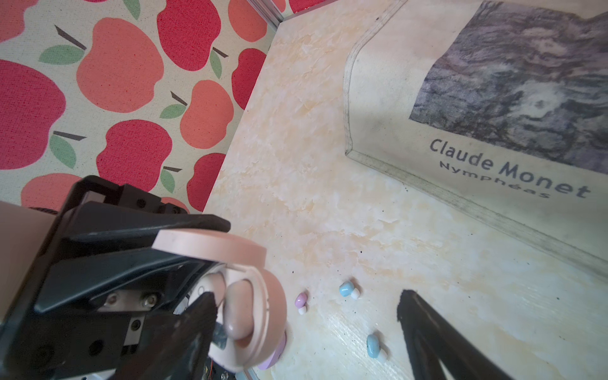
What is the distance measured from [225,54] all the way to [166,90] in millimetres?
195

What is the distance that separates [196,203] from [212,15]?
503 millimetres

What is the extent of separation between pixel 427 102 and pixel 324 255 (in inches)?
9.28

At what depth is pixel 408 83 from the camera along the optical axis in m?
0.221

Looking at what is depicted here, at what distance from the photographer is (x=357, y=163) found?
1.121ft

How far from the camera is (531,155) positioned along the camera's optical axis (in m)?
0.164

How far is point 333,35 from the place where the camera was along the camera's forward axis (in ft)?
1.544

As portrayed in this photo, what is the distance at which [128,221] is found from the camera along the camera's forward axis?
109 millimetres

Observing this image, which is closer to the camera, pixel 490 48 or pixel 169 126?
pixel 490 48

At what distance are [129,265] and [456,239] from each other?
28.4cm

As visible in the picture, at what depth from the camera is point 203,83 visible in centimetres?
60.3

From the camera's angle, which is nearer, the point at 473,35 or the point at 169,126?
the point at 473,35

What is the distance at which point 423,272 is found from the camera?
0.245 meters

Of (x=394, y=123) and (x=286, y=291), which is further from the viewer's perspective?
(x=286, y=291)

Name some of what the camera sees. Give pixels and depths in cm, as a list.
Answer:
- pink earbud (237, 309): 9.1 cm

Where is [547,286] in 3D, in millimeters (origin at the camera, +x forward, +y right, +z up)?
(186, 212, -85)

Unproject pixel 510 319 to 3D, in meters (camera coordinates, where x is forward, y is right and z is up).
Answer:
(0.194, 0.187, -0.117)

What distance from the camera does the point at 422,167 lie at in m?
0.242
